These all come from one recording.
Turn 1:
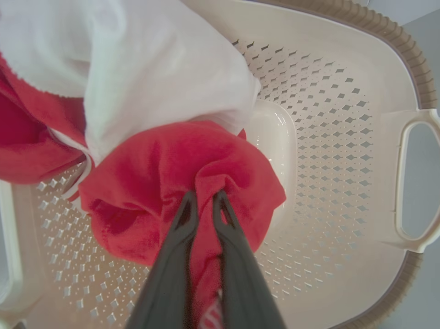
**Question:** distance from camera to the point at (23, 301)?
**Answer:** 138 mm.

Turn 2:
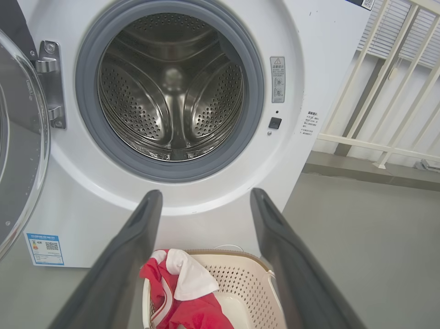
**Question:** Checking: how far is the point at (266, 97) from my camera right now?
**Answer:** 430 mm.

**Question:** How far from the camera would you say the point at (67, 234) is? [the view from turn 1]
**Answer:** 193 mm.

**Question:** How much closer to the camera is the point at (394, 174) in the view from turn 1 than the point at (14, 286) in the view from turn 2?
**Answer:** 309 mm.

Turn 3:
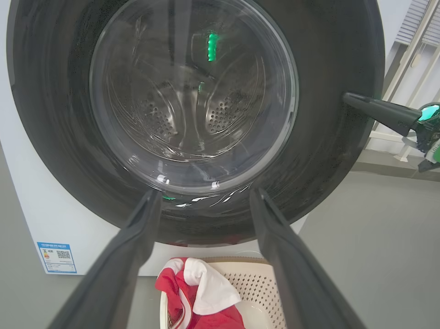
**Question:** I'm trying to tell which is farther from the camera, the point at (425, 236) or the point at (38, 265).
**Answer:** The point at (425, 236).

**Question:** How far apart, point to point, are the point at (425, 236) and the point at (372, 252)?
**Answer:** 342 mm.

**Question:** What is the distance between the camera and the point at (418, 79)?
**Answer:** 1180 mm.

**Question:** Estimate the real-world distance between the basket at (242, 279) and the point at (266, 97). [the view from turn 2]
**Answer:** 443 mm.

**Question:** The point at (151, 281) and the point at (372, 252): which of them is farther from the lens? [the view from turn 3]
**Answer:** The point at (372, 252).

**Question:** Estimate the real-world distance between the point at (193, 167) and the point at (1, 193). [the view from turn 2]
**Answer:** 321 mm.

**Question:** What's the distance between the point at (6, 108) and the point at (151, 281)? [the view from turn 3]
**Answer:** 483 mm.

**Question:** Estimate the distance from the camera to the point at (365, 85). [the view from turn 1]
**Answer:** 171 mm.

